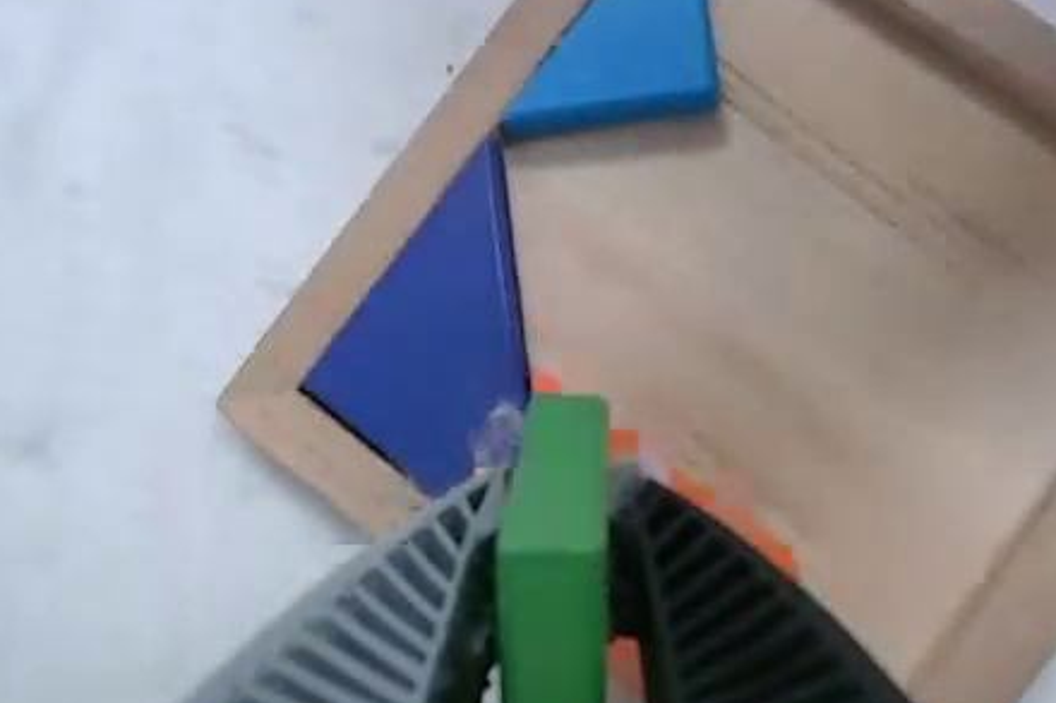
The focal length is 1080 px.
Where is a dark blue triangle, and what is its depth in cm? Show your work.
Position in the image: (426, 356)
Edge pixels: (389, 264), (527, 368)
Size in the image = √((527 − 389)² + (368 − 264)²) = 173 px
Real size ≈ 2.8 cm
Distance from the camera = focal length × real size ÷ size in the image = 1080 × 2.8 ÷ 173 = 17.5 cm
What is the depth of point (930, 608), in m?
0.165
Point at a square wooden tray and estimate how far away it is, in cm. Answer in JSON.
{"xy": [939, 301], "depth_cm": 17.1}
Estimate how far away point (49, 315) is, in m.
0.189
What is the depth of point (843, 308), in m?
0.173
